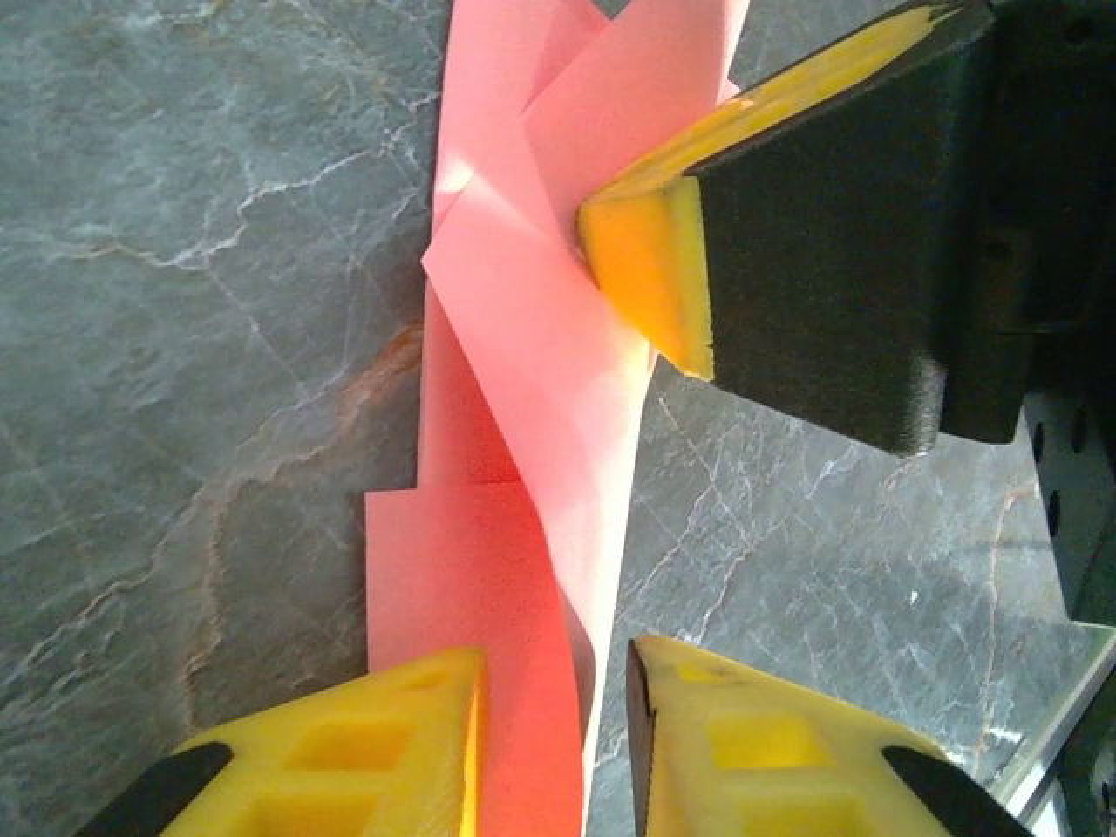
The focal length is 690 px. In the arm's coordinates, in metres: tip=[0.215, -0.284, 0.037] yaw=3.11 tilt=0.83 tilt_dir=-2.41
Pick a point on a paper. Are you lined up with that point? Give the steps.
Paper: pixel (506, 576)
Where the gripper would land if lowered vertically: (464, 640)
Error right in the picture ~ 0.008 m
Error up in the picture ~ 0.009 m
Picture right, in the arm's axes = (cos(yaw), sin(yaw)) = (cos(3.11), sin(3.11)) = (-1.000, 0.032)
Picture up, in the arm's axes = (-sin(yaw), cos(yaw)) = (-0.032, -1.000)
Move = error right * picture right + error up * picture up = 0.008 * (-1.000, 0.032) + 0.009 * (-0.032, -1.000) = (-0.008, -0.009) m
New position = tip + move = (0.215, -0.284) + (-0.008, -0.009) = (0.207, -0.293) m
Length of the move = sqrt((-0.008)**2 + (-0.009)**2) = 0.012 m
Lined up (within 0.02 m)? 0.012 < 0.02, so yes
